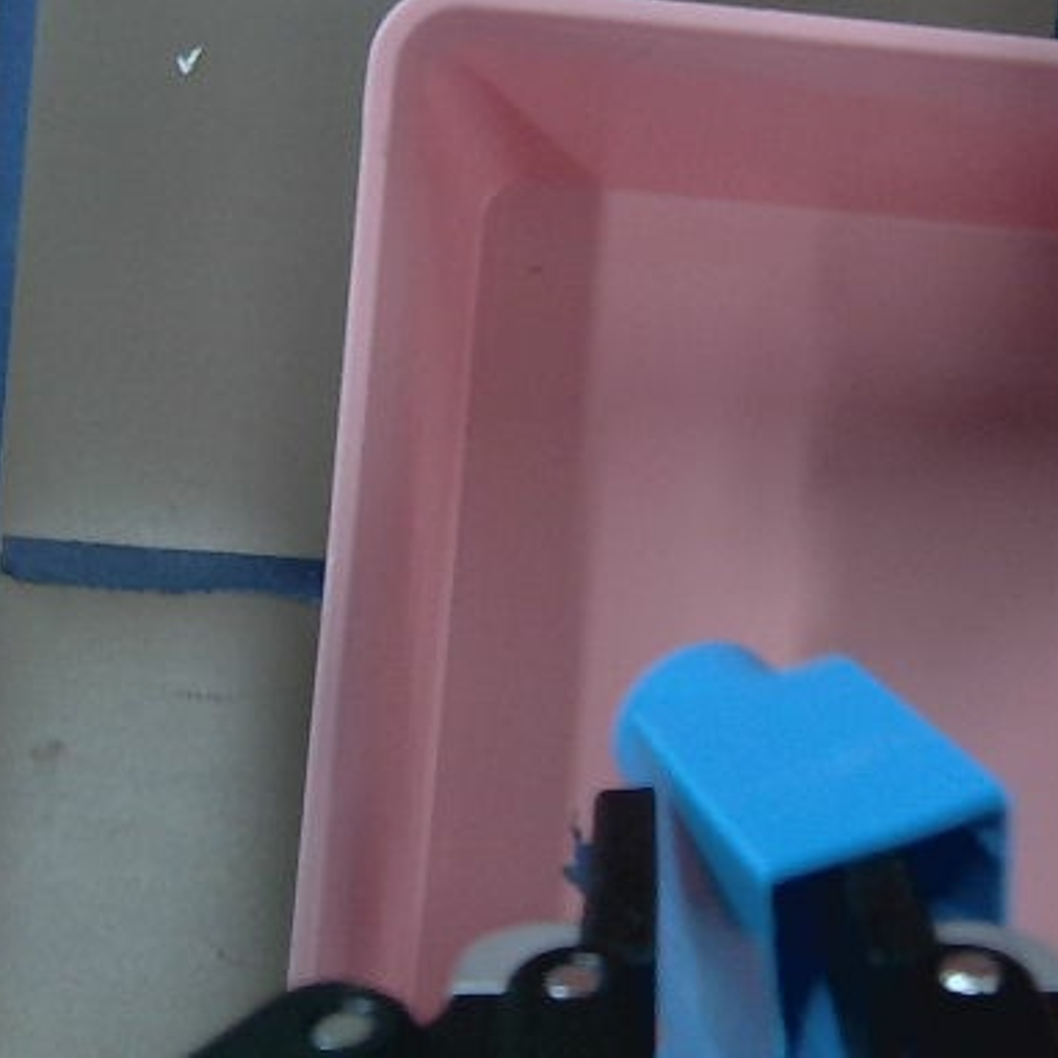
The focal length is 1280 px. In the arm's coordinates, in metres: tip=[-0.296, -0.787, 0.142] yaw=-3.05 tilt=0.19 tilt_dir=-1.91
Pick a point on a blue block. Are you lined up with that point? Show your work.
Blue block: at (796, 774)
Where the gripper would land: (758, 859)
Offset right in the image: about 0.007 m
Offset up in the image: about 0.008 m
Image right, in the arm's axes = (cos(yaw), sin(yaw)) = (cos(-3.05), sin(-3.05)) = (-0.996, -0.091)
Image up, in the arm's axes = (-sin(yaw), cos(yaw)) = (0.091, -0.996)
Move = offset right * image right + offset up * image up = 0.007 * (-0.996, -0.091) + 0.008 * (0.091, -0.996) = (-0.006, -0.009) m
New position = tip + move = (-0.296, -0.787) + (-0.006, -0.009) = (-0.302, -0.796) m
Length of the move = sqrt((-0.006)^2 + (-0.009)^2) = 0.011 m
Lined up (within 0.02 m)? 0.011 < 0.02, so yes
